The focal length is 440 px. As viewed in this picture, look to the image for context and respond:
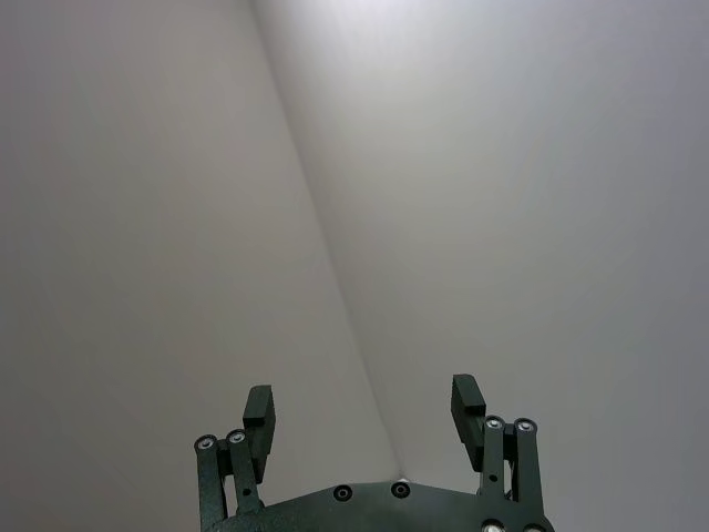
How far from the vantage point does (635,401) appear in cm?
40.2

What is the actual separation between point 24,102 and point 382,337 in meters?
0.778

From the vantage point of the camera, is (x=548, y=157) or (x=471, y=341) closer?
(x=548, y=157)

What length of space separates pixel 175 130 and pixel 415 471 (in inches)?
34.55

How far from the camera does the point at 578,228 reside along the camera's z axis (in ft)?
1.345

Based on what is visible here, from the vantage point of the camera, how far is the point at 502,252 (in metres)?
0.505

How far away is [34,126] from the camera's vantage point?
757mm

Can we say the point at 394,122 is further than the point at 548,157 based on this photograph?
Yes

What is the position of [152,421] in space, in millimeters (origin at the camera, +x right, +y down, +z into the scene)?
(-375, 293, 819)

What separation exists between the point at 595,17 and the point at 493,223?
0.221m

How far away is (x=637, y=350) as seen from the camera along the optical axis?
1.267 ft

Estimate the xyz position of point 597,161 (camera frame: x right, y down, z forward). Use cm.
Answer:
(21.5, -9.2, 37.7)

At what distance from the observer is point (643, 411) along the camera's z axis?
0.398 metres

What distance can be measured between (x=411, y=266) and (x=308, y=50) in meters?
0.452

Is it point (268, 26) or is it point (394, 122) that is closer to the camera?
point (394, 122)

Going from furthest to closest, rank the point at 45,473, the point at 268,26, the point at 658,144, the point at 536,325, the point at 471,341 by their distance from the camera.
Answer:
the point at 268,26, the point at 45,473, the point at 471,341, the point at 536,325, the point at 658,144

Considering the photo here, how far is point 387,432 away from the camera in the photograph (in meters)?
1.031

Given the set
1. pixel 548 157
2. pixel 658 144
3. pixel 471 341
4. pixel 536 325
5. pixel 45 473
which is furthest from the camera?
pixel 45 473

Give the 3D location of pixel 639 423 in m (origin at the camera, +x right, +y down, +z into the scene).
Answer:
(0.270, 0.147, 0.403)

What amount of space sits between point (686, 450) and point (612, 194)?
22.9cm

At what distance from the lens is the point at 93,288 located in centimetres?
78.7

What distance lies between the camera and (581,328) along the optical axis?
43.4 cm

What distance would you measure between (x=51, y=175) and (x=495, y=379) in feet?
2.651
